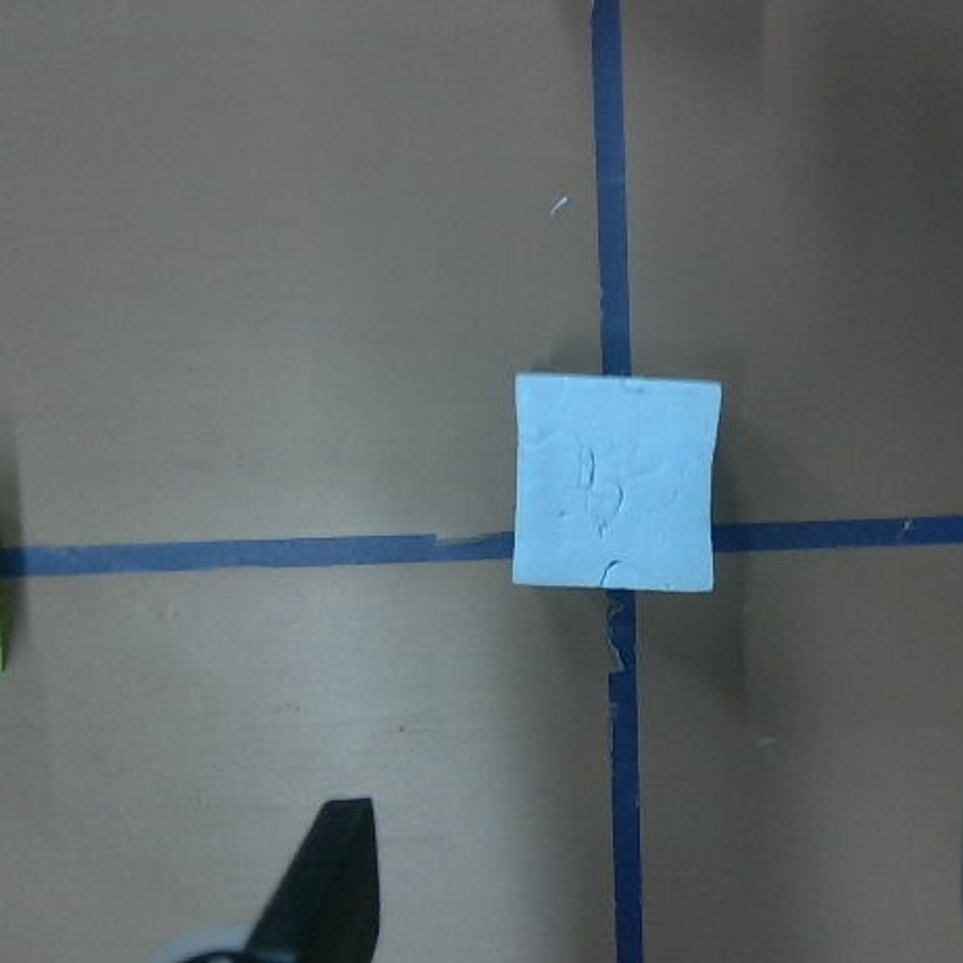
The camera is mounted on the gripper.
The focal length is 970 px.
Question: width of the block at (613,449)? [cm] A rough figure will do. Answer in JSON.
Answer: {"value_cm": 5}

